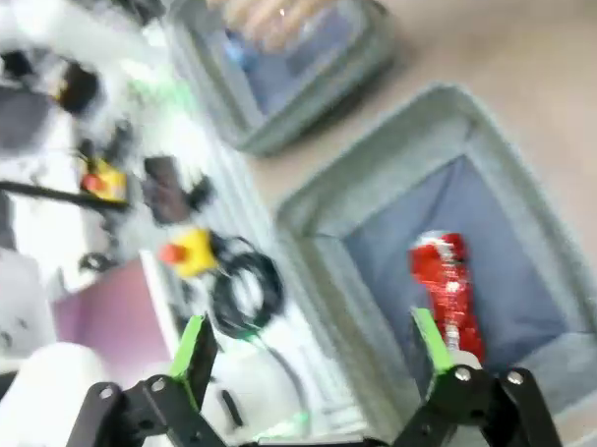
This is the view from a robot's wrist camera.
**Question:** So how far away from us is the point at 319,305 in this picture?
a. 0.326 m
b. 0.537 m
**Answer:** a

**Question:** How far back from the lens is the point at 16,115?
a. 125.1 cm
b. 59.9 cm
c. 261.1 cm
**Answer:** c

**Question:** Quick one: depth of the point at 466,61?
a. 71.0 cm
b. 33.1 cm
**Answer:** b

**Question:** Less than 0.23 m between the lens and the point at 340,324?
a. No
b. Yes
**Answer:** a

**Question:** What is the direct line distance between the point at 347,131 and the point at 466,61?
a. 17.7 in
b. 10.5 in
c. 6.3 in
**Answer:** c

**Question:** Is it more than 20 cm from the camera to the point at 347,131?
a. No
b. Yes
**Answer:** b

